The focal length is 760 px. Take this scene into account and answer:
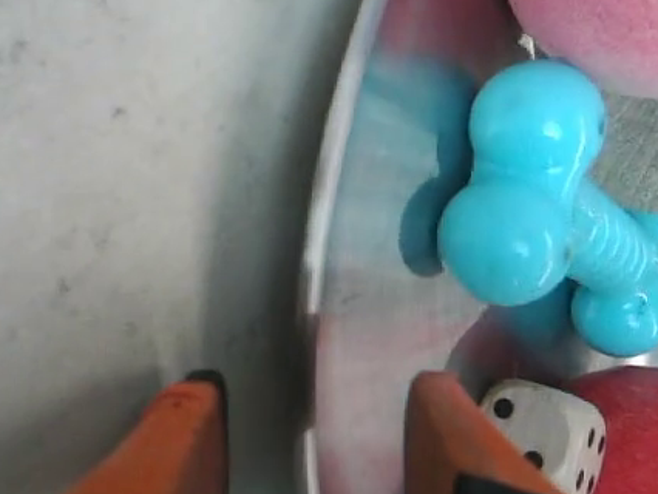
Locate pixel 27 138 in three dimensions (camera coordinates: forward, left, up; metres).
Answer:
(0.091, 0.036, 0.013)

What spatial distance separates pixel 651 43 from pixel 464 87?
0.035 m

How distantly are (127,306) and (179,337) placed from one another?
0.039 ft

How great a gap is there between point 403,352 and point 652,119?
0.288ft

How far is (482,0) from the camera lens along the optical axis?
0.506 feet

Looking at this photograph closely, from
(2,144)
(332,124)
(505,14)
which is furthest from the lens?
(505,14)

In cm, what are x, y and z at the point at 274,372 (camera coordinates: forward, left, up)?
(13.6, 1.0, -2.2)

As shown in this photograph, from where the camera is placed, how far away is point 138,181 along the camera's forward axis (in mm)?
105

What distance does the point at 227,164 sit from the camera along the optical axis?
0.117 m

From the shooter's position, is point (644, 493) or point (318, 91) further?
point (644, 493)

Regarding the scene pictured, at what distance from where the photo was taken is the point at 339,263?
0.132m

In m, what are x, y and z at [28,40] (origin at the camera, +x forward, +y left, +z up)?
(0.089, 0.035, 0.024)

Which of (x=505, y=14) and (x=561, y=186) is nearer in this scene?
(x=561, y=186)

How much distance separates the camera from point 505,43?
165mm

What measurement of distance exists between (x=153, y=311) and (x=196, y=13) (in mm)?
43

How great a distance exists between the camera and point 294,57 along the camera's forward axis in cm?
12.5

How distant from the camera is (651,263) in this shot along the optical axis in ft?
0.669

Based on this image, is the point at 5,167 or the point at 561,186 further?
the point at 561,186

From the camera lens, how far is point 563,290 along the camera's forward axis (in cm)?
22.1

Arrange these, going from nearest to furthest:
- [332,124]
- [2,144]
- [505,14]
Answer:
1. [2,144]
2. [332,124]
3. [505,14]

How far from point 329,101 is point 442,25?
0.095 ft

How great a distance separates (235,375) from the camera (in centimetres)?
12.8
